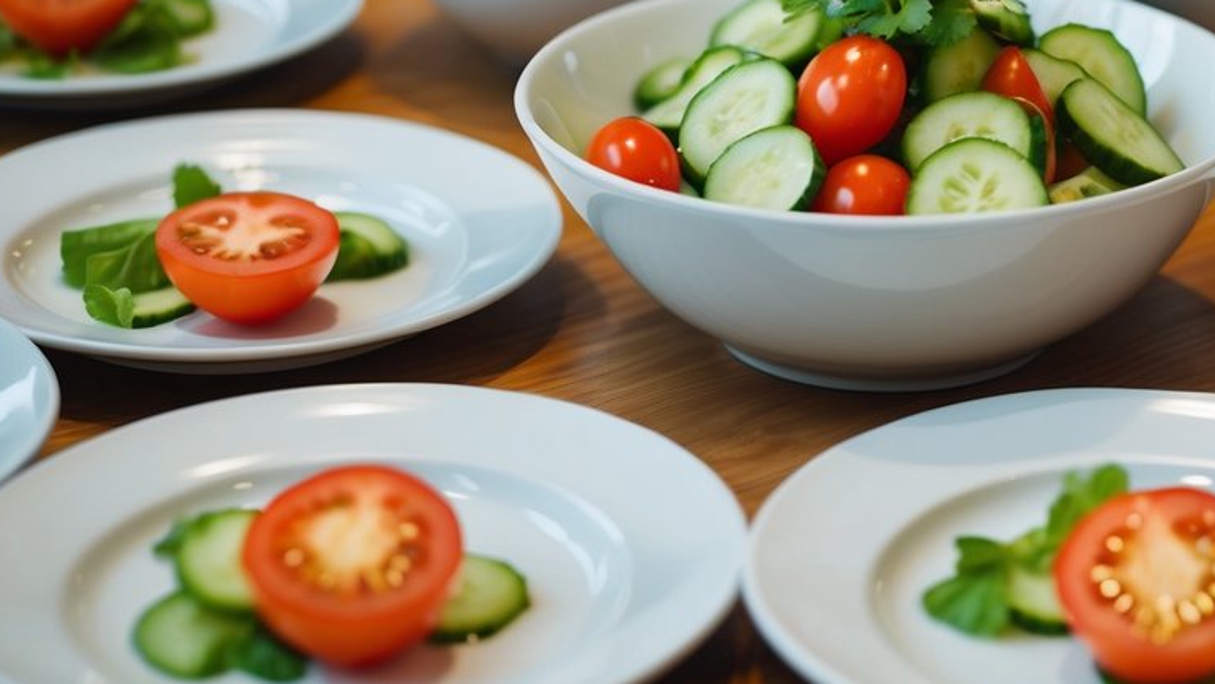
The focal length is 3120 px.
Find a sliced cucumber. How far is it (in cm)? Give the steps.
Position in the image: (974, 180)
Opposite edges: (912, 183), (1040, 175)
Span in pixels = sqrt((1040 - 912)^2 + (183 - 175)^2) = 128 px
Real span ≈ 4.0 cm
Distance = focal length * real span / span in pixels = 3120 * 4.0 / 128 = 97.5 cm
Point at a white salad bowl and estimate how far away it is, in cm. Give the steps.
Position in the image: (888, 261)
Opposite edges: (575, 208), (1201, 208)
Span in pixels = 1201 - 575 = 626 px
Real span ≈ 19.6 cm
Distance = focal length * real span / span in pixels = 3120 * 19.6 / 626 = 97.7 cm
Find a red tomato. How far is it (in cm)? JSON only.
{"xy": [1167, 585], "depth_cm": 85.4}
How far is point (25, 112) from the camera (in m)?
1.23
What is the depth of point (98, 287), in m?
1.03
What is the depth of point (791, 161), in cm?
98.6
